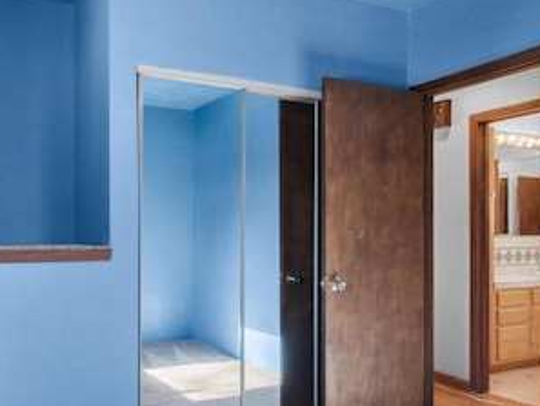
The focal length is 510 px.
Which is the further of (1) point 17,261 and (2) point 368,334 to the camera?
(2) point 368,334

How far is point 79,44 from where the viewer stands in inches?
112

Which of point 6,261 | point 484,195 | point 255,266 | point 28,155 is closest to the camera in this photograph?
point 6,261

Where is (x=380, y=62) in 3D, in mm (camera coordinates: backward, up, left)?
(-3285, 825, -628)

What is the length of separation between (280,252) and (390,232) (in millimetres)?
613

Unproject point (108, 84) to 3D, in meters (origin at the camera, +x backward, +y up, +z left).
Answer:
(-2.33, 0.55, 0.76)

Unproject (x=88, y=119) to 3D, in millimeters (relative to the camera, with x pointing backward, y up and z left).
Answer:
(-2637, 442, 971)

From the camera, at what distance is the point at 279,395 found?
317 cm

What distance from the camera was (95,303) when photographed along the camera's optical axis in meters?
2.21

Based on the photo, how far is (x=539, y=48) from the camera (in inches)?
107

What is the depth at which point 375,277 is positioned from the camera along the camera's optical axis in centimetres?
297

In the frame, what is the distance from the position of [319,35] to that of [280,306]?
5.09 ft

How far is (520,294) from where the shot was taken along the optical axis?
4674mm

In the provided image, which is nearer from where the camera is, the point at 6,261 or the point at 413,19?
the point at 6,261

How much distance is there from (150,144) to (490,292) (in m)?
2.70

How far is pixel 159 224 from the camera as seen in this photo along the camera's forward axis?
3.47 metres

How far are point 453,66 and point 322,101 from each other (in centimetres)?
80

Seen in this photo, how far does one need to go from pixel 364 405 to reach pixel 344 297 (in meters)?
0.62

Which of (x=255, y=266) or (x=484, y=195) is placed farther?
(x=484, y=195)

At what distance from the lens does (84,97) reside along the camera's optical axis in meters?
2.71

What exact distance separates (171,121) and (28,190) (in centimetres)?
111

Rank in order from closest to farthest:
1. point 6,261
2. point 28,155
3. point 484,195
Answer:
point 6,261
point 28,155
point 484,195

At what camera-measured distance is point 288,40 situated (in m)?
2.91
